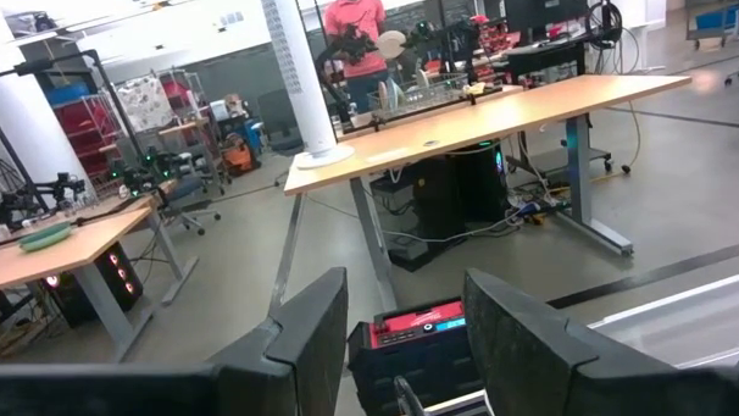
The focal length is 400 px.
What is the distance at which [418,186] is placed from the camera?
7.294ft

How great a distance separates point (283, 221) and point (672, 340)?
11.491 feet

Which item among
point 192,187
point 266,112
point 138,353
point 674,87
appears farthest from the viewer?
point 266,112

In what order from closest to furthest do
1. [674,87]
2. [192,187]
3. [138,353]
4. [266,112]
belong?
[674,87] < [138,353] < [192,187] < [266,112]

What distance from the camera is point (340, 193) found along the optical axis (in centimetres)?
392.7

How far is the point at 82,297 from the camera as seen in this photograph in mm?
2602

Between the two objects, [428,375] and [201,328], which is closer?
[428,375]

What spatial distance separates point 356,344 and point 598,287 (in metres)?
1.228

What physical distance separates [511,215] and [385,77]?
1221 mm

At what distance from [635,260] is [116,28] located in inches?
214.13

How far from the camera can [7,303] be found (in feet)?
9.615

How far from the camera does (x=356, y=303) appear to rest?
84.02 inches

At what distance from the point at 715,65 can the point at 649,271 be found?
4.066 m

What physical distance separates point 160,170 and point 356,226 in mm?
1711

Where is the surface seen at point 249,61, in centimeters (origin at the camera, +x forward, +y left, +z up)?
(486.3, 147.5, 179.4)

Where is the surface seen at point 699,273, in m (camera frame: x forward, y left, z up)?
(1.698, -1.441, -0.288)

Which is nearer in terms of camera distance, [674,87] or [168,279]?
[674,87]

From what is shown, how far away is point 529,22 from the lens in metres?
2.588

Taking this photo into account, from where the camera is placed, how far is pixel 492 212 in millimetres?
2553

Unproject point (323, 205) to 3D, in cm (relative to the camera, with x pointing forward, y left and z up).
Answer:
(373.1, 43.1, 2.1)

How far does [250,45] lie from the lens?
4769 mm

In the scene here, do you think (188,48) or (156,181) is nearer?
(156,181)

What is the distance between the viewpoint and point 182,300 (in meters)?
2.699
